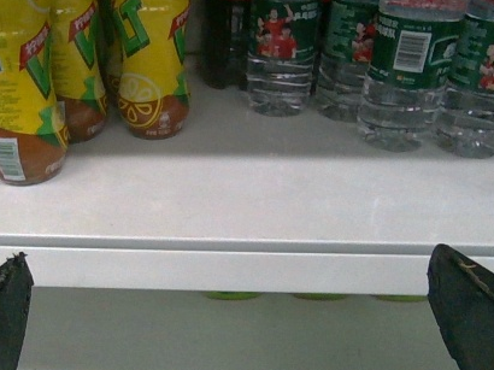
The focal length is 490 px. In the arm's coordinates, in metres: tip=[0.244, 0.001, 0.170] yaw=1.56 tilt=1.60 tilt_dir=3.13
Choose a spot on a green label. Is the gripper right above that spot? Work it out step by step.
Green label: at (415, 51)
Spot straight below the gripper: below the image
Offset right in the image ≈ 0.175 m
Offset up in the image ≈ 0.294 m
Image right, in the arm's axes = (cos(yaw), sin(yaw)) = (cos(1.56), sin(1.56)) = (0.011, 1.000)
Image up, in the arm's axes = (-sin(yaw), cos(yaw)) = (-1.000, 0.011)
Move = offset right · image right + offset up · image up = 0.175 · (0.011, 1.000) + 0.294 · (-1.000, 0.011) = (-0.292, 0.178) m
Target = tip + move = (0.244, 0.001) + (-0.292, 0.178) = (-0.048, 0.179) m
Distance to move = √((-0.292)² + 0.178²) = 0.342 m
Lined up (within 0.02 m)? 0.342 ≥ 0.02, so no
